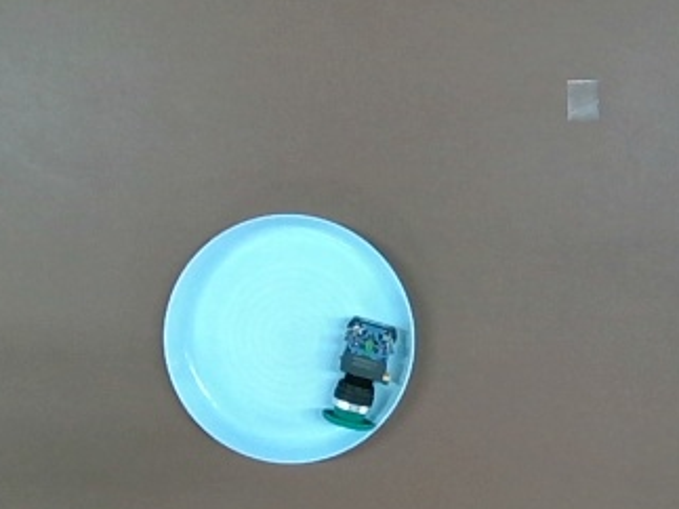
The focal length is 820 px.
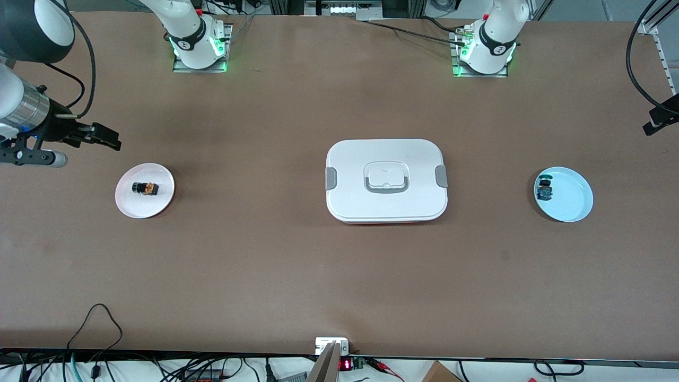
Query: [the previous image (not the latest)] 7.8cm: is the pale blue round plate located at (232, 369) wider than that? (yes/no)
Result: yes
